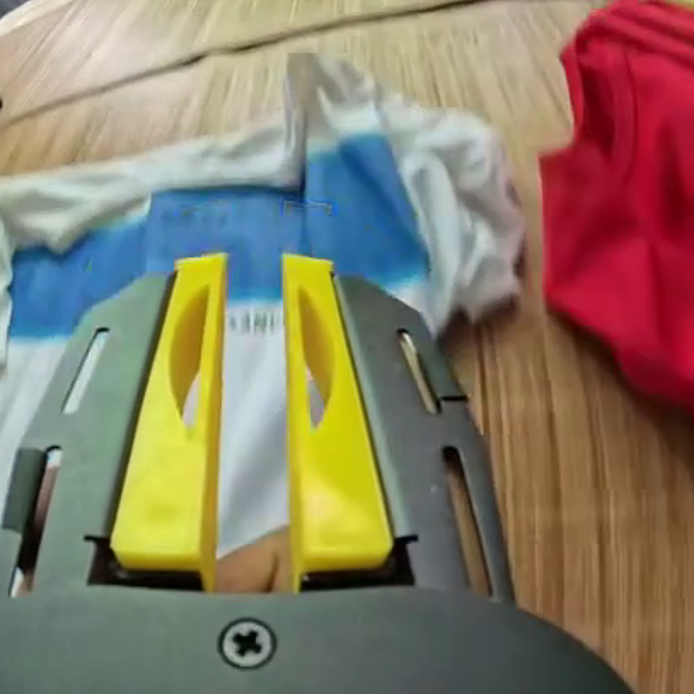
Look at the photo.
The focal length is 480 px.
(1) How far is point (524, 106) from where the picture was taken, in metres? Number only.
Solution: 0.421
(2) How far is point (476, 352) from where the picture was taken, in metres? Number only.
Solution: 0.333
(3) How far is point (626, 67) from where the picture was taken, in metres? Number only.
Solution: 0.292
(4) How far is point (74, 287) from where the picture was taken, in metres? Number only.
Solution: 0.448
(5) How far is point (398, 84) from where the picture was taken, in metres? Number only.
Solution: 0.476
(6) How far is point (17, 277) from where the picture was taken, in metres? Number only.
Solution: 0.476
